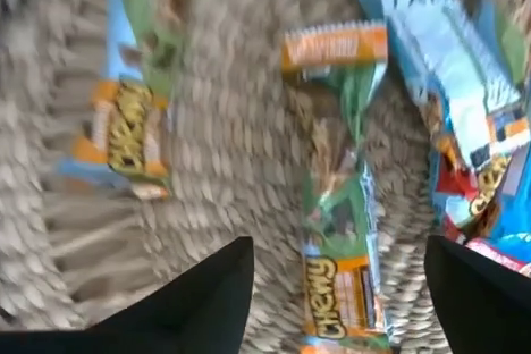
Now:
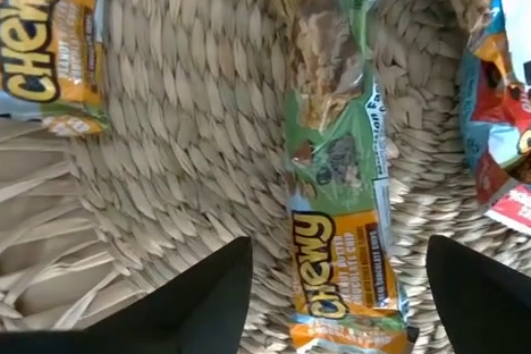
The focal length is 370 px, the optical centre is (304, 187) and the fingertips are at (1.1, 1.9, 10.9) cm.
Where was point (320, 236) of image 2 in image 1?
[326, 275]
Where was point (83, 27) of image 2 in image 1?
[161, 122]
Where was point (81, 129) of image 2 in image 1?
[154, 193]
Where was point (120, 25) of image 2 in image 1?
[184, 118]
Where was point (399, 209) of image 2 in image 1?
[387, 255]
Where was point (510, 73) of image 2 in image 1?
[460, 159]
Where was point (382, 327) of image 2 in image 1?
[373, 346]
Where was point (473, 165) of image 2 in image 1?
[440, 222]
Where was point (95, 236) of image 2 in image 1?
[152, 273]
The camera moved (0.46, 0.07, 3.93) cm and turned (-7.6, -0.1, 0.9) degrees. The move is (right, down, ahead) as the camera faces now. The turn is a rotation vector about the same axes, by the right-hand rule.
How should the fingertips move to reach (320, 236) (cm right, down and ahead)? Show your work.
In image 1: (326, 275)
Lens distortion: small
Corrected for the turn = (326, 275) rotated by (7.6, 0.1, -0.9) degrees = (327, 224)
Parallax in y = 224 - 236 = -12 px
Pixels from centre = 224 - 187 = 37 px
Depth = (focal length · move down - pixels from centre · move ahead) / parallax = (370 · 0.07 - 37 · 3.93) / (-12) = (25.9 - 145.41) / (-12) = -119.51 / (-12) = 10.0 cm
Right of the camera = (x - centre x) · depth / focal length = (320 - 304) · 10.0 / 370 = 0.4 cm
Down from the camera = (y - centre y) · depth / focal length = (236 - 187) · 10.0 / 370 = 1.3 cm
From the fingertips = (right, down, depth) - fingertips = (0.4, 1.3, 10.0) - (1.1, 1.9, 10.9) = (-0.7, -0.6, -0.9) cm
Between the fingers? yes
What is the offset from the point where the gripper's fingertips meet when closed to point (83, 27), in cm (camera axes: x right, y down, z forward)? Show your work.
In image 1: (161, 122)
Lens distortion: small
Corrected for the turn = (161, 122) rotated by (7.6, 0.1, -0.9) degrees = (156, 72)
Parallax in x = 156 - 83 = 73 px
Pixels from centre = 156 - 304 = -148 px
Depth = (focal length · move right - pixels from centre · move ahead) / parallax = (370 · 0.46 - (-148) · 3.93) / 73 = (170.2 - (-581.64)) / 73 = 751.84 / 73 = 10.3 cm
Right of the camera = (x - centre x) · depth / focal length = (83 - 304) · 10.3 / 370 = -6.2 cm
Down from the camera = (y - centre y) · depth / focal length = (27 - 187) · 10.3 / 370 = -4.5 cm
From the fingertips = (right, down, depth) - fingertips = (-6.2, -4.5, 10.3) - (1.1, 1.9, 10.9) = (-7.3, -6.4, -0.6) cm
Between the fingers? no
